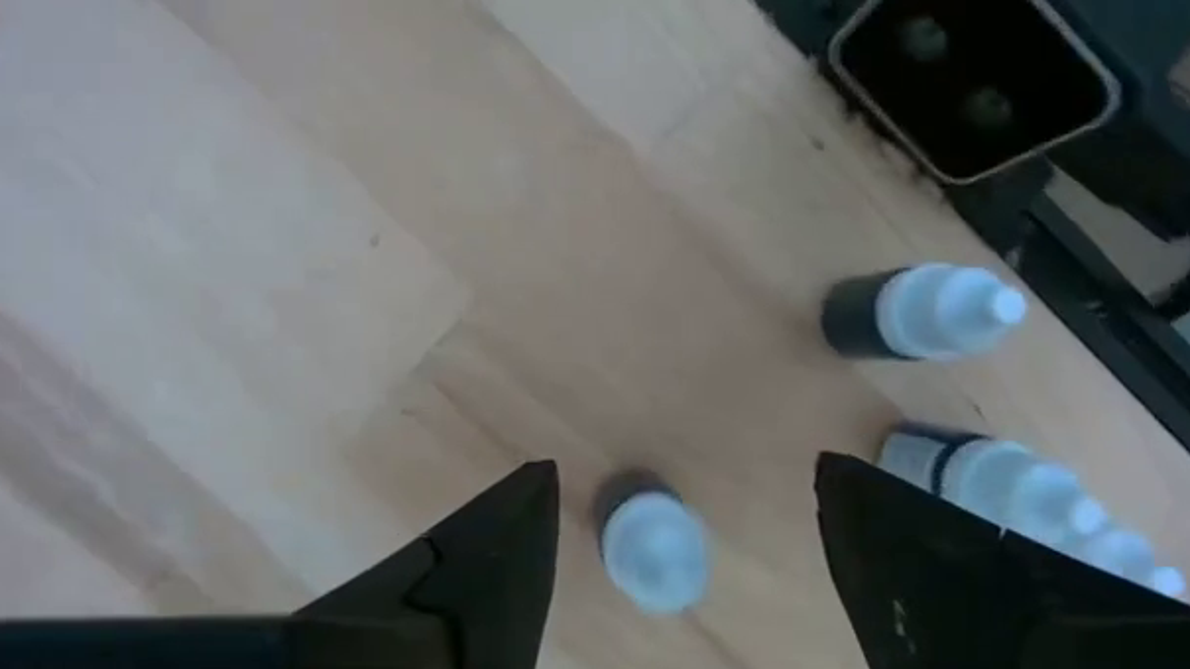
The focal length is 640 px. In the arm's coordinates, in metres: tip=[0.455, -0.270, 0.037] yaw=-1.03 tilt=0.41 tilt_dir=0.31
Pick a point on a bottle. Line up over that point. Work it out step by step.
Bottle: pixel (654, 547)
Going straight down, the gripper lands at: (655, 454)
Gap right in the picture ≈ -0.006 m
Gap up in the picture ≈ -0.012 m
Picture right, in the arm's axes = (cos(yaw), sin(yaw)) = (cos(-1.03), sin(-1.03)) = (0.515, -0.857)
Picture up, in the arm's axes = (-sin(yaw), cos(yaw)) = (0.857, 0.515)
Move = gap right × picture right + gap up × picture up = -0.006 × (0.515, -0.857) + (-0.012) × (0.857, 0.515) = (-0.013, -0.001) m
Goal = tip + move = (0.455, -0.270) + (-0.013, -0.001) = (0.442, -0.271) m
Distance to move = √((-0.013)² + (-0.001)²) = 0.013 m
Lined up before moving (within 0.02 m)? 0.013 < 0.02, so yes
